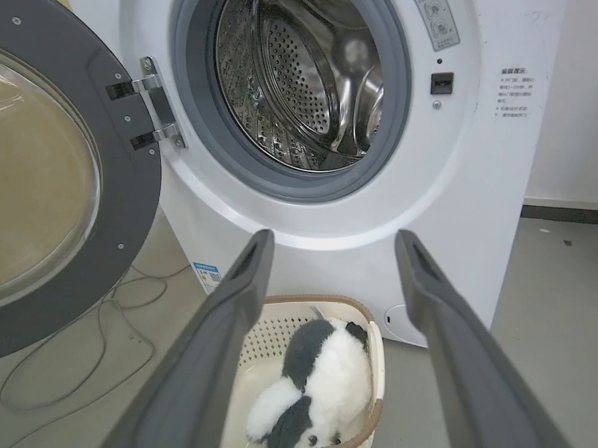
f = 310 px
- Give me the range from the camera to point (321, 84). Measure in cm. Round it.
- 74cm
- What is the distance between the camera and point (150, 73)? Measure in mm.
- 473mm
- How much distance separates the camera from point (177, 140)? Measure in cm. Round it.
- 52cm
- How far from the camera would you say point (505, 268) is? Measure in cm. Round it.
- 38cm
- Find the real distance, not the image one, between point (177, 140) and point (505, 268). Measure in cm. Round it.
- 53cm
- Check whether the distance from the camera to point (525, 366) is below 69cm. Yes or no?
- yes
